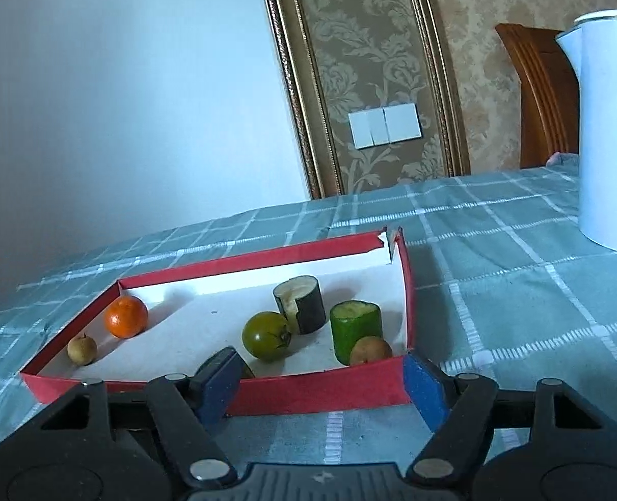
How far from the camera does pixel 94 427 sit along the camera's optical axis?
0.062 metres

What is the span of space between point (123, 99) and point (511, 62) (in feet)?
3.652

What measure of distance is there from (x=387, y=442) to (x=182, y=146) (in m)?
0.933

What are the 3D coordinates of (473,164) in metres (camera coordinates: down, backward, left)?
(-0.251, -1.005, -0.470)

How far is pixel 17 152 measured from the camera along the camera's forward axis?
2.844ft

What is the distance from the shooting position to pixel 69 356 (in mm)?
300

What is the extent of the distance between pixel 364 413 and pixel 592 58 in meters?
0.364

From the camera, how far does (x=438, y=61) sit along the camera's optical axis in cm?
85.8

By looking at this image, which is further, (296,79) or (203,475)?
(296,79)

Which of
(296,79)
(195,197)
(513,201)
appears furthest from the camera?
(195,197)

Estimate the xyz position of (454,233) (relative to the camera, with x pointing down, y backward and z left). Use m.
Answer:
(-0.020, -0.405, -0.163)

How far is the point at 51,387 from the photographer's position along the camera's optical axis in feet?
0.783

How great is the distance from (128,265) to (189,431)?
23.63 inches

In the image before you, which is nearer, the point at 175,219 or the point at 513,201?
the point at 513,201

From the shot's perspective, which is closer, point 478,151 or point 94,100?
point 94,100

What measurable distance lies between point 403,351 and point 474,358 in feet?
0.153

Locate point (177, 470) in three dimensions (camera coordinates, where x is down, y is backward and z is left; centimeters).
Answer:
(3.7, -5.5, 2.3)

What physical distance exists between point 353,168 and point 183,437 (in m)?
0.891

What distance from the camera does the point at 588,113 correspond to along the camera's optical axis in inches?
11.04

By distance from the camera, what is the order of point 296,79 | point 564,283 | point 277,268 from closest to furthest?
point 564,283, point 277,268, point 296,79

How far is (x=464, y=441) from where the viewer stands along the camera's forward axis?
6.1 centimetres

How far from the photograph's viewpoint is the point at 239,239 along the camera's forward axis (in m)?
0.565

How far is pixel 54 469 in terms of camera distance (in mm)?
47
